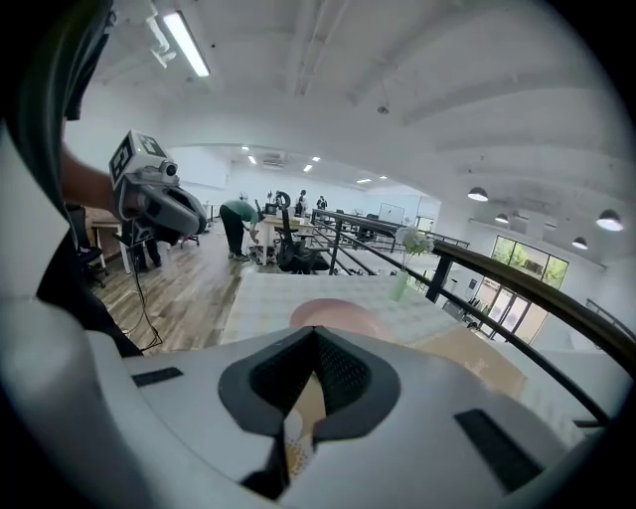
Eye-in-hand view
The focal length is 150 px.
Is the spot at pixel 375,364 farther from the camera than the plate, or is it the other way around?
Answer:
the plate
